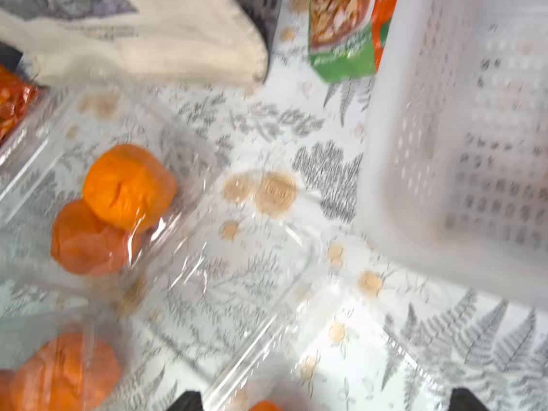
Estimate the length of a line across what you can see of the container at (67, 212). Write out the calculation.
True size: about 24.5 cm
Endpoints: (12, 278), (156, 108)
Size in the image = sqrt((156 - 12)^2 + (278 - 108)^2) = 223 px
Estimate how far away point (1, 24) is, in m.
0.36
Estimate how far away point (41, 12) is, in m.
0.33
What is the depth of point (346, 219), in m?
0.28
